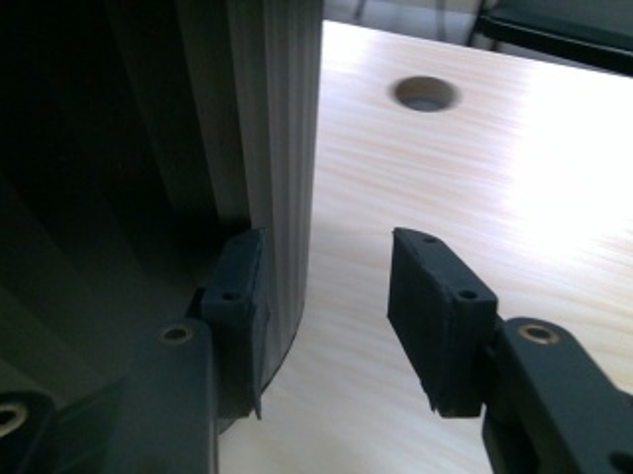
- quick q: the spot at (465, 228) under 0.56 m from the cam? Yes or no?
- Yes
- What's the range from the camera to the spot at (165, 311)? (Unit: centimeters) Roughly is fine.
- Roughly 9 cm from the viewpoint.
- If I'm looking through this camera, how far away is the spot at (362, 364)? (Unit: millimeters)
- Its depth is about 188 mm.
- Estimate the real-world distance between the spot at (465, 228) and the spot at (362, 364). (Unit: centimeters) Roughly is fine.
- I get 10 cm.
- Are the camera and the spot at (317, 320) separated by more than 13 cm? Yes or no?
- Yes
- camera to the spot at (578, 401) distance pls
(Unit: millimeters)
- Looks like 55 mm.
